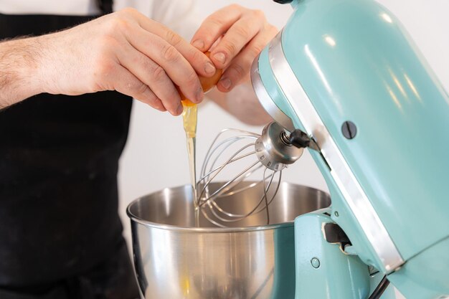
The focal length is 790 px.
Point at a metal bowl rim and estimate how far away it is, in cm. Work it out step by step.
Pixel: (206, 229)
Edge pixels: (128, 216), (325, 193)
Size in pixels = sqrt((325 - 128)**2 + (216 - 193)**2) = 198 px
Physical size ~ 21.5 cm
Depth = focal length * physical size / size in pixels = 790 * 21.5 / 198 = 85.8 cm
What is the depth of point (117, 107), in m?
1.17
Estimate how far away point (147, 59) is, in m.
0.84
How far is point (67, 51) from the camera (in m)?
0.88
